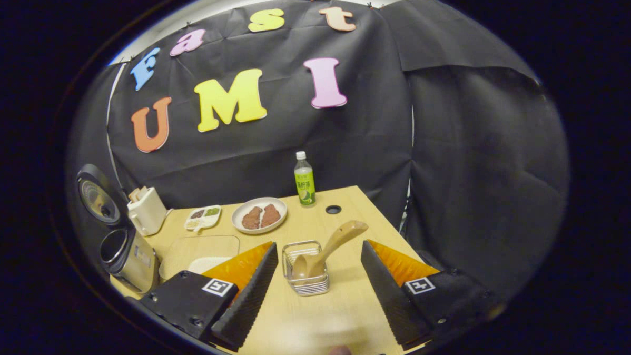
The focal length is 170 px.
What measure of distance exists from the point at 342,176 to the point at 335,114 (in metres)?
0.34

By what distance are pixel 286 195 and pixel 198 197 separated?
47.5cm

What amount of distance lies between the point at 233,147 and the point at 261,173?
0.629 feet

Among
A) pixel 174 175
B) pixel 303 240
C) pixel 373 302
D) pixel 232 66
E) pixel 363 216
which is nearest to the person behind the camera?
pixel 373 302

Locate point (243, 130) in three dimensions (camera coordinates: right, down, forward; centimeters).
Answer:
(-31.9, -23.8, 68.3)

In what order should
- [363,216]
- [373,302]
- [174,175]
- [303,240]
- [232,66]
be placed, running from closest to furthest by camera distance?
[373,302], [303,240], [363,216], [232,66], [174,175]

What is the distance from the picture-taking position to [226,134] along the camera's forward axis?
671mm

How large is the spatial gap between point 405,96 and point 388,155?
14.82 inches

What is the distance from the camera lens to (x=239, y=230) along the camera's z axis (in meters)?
0.48

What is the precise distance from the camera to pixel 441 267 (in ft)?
2.11

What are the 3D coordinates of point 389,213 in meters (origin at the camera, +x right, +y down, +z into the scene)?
(0.458, 0.253, 0.962)

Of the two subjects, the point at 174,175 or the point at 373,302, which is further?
the point at 174,175

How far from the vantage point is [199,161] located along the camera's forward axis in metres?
0.68

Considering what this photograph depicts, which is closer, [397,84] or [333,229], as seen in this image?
[333,229]

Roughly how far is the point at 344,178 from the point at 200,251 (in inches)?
28.40

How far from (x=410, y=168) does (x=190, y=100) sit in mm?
1219

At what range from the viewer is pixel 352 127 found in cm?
75.6

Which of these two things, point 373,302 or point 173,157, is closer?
point 373,302

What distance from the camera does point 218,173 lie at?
717 millimetres

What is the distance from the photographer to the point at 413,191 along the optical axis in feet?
2.82

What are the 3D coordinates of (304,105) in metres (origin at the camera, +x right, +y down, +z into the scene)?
(-0.051, -0.365, 0.694)

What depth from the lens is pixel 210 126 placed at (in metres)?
0.64

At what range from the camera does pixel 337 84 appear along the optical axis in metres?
0.68
